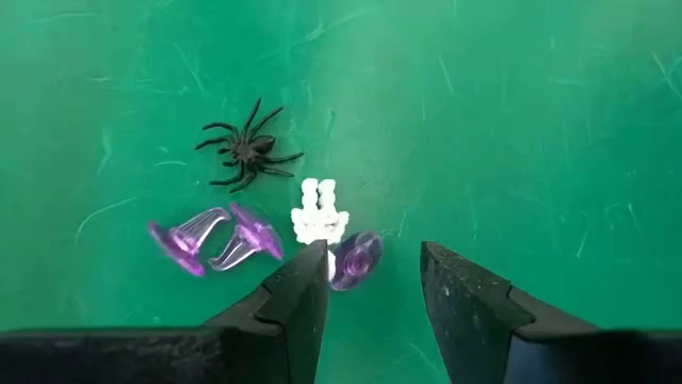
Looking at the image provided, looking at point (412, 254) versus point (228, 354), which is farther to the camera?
point (412, 254)

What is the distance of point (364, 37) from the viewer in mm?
136

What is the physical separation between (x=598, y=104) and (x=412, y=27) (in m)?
0.092

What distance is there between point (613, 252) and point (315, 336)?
13.8 cm

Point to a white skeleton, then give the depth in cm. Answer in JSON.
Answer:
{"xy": [319, 218], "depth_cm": 11.9}

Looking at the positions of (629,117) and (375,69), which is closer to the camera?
(375,69)

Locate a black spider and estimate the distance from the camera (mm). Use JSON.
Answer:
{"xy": [247, 149], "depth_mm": 120}

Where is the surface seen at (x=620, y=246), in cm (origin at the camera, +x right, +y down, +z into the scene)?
(12.0, 2.2, 14.7)

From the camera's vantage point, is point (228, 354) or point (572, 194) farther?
point (572, 194)

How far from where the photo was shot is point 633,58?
161 millimetres

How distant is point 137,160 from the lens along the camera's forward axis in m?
0.115

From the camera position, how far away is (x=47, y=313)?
4.13 inches

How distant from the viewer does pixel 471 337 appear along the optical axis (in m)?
0.072

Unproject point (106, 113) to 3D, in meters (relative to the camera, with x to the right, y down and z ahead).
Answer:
(-0.080, -0.027, 0.115)

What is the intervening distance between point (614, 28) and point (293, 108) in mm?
157

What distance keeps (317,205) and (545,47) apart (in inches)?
4.90

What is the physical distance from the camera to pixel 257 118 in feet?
0.406

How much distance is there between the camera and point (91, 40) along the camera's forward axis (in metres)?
0.116

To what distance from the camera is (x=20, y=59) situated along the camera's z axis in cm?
11.2
